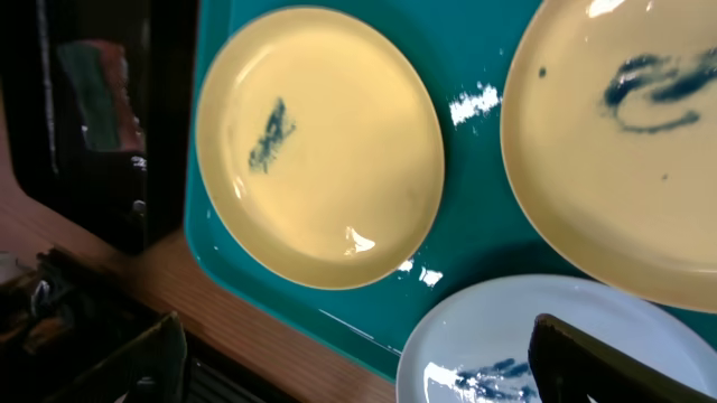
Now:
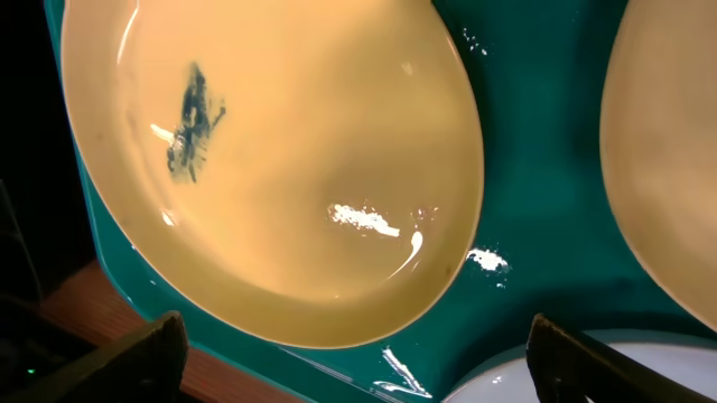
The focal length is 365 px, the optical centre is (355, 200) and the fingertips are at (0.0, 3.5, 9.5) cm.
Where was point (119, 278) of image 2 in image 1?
[194, 242]
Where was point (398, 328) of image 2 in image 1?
[387, 273]
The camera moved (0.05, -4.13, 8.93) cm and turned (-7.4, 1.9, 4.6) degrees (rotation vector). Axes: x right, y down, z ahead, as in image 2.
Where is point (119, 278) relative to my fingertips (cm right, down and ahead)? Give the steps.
Same point in image 1: (194, 242)
Lens distortion: small
With the camera's turn undone = (194, 242) rotated by (7.4, -1.9, -4.6) degrees = (183, 208)
Parallax in y = 208 - 278 = -70 px
Pixels from centre = 208 - 200 = 8 px
Depth = (focal length * move down - pixels from centre * move ahead) / parallax = (365 * (-4.13) - 8 * 8.93) / (-70) = (-1507.45 - 71.44) / (-70) = -1578.89 / (-70) = 22.6 cm
Right of the camera ~ -14.8 cm
Down from the camera ~ 4.9 cm
Offset = (right, down, depth) - fingertips = (-14.8, 4.9, 22.6) - (0.0, 3.5, 9.5) = (-14.8, 1.4, 13.1) cm
If I closed now, would that point be between the fingertips? no
